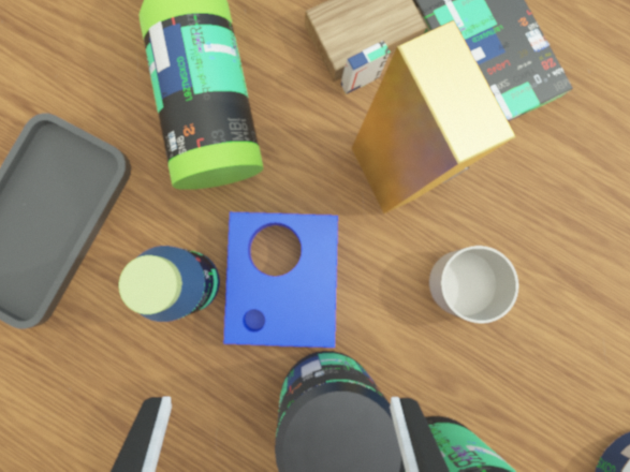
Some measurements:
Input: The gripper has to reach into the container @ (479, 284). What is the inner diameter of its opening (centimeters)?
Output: 4.7
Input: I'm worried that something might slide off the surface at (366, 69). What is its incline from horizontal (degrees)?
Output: 89
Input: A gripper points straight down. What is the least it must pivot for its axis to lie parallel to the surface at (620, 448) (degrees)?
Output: 0
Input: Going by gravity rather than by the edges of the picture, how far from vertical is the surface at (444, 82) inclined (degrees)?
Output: 90
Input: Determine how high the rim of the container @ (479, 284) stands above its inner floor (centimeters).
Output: 3.4
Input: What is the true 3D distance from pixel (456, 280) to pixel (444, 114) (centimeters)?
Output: 20.2
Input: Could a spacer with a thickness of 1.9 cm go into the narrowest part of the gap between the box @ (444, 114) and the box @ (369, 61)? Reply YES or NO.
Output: YES.
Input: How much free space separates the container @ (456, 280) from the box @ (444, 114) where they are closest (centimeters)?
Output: 4.4
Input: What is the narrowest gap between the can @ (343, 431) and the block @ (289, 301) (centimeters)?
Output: 0.5
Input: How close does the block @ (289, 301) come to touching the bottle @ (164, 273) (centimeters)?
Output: 0.8
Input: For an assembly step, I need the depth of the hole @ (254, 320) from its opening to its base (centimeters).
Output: 2.2
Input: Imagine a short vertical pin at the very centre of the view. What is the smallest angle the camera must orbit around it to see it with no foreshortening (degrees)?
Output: 86
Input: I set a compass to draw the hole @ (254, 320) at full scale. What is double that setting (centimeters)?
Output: 1.6
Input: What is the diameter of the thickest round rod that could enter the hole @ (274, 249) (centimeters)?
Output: 3.7
